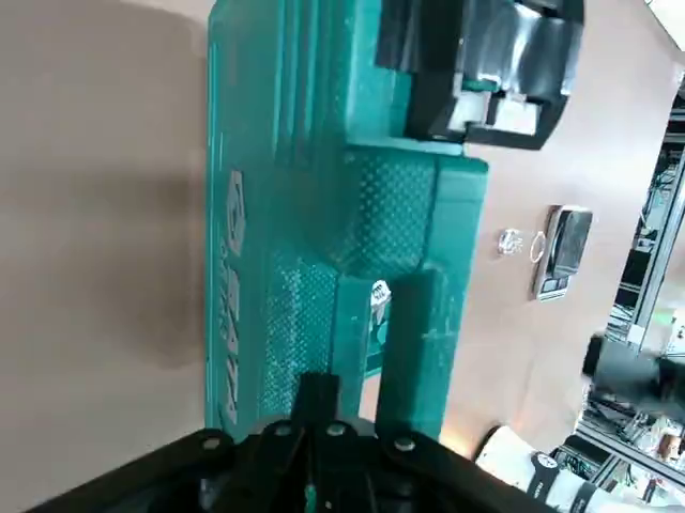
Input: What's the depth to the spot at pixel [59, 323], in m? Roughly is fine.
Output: Approximately 0.30m.
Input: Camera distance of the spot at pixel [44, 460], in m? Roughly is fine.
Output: Approximately 0.31m.
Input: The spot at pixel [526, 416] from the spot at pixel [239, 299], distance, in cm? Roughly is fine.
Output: Approximately 99cm.
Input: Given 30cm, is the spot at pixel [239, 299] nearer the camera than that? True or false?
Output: True.
